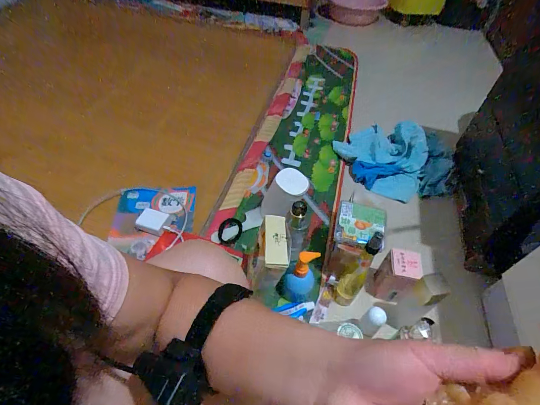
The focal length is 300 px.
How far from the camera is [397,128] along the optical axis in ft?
3.120

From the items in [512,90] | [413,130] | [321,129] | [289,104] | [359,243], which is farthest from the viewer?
[289,104]

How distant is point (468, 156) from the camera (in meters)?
0.840

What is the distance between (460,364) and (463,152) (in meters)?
0.839

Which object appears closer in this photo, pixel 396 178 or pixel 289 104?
pixel 396 178

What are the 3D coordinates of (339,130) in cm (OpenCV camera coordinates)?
(23.3, -24.3, 100.4)

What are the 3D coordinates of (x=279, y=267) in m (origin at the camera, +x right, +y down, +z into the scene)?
(0.017, 0.112, 0.513)

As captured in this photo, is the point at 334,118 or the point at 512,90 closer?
the point at 512,90

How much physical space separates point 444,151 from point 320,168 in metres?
0.365

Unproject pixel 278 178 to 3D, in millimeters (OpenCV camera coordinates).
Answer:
(20, -57, 693)

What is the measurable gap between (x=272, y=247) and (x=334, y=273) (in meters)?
0.203

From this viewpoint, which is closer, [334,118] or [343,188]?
[343,188]

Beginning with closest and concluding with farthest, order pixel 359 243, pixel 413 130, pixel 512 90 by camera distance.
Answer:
1. pixel 359 243
2. pixel 512 90
3. pixel 413 130

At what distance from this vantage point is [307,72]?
125.6cm

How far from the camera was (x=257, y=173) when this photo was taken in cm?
85.2

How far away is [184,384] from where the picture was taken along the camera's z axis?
279mm

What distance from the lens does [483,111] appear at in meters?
0.819

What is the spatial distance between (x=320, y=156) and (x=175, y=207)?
47.0 centimetres

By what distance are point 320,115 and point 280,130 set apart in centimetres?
18.7

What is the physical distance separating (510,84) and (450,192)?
0.967ft

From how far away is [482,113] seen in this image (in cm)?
82.4

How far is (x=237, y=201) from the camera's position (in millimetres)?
780

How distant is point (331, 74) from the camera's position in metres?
1.199
